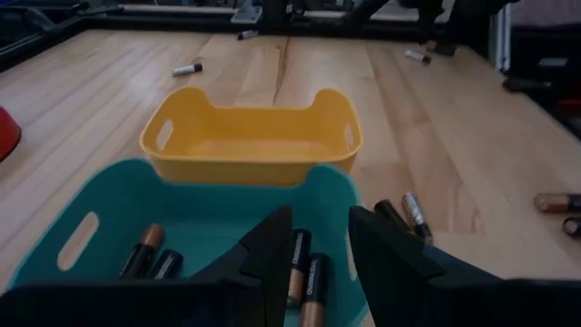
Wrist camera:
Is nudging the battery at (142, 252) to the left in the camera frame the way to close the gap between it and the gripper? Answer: no
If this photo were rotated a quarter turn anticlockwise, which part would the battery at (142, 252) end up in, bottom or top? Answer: bottom
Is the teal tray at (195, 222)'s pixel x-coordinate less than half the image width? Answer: yes
